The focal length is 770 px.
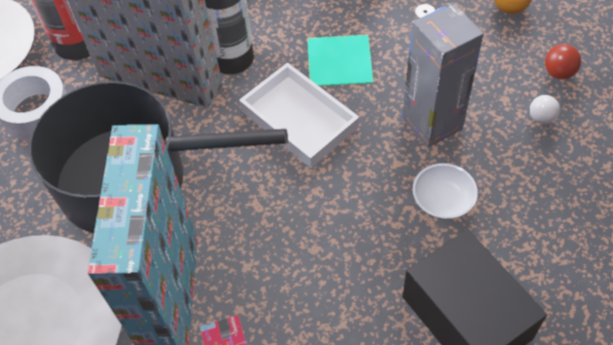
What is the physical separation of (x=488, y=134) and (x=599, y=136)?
17.1 centimetres

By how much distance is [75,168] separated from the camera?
1.195 meters

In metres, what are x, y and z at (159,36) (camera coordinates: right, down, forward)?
(-0.217, -0.200, 1.138)

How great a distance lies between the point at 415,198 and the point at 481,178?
0.117 meters

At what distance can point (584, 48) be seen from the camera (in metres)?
1.289

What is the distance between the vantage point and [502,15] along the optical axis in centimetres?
133.7

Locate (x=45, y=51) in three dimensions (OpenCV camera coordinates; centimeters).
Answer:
(-45.0, -20.9, 133.5)

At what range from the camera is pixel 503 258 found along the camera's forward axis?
108.4cm

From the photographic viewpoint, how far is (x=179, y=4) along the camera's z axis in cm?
105.8

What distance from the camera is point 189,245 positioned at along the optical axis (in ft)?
3.463

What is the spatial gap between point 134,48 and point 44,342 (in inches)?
17.88

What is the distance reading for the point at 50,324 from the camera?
1056mm

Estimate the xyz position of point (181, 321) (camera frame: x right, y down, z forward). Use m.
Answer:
(-0.161, 0.192, 0.992)

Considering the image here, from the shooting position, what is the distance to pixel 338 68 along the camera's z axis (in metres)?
1.282

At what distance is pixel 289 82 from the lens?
1271 mm
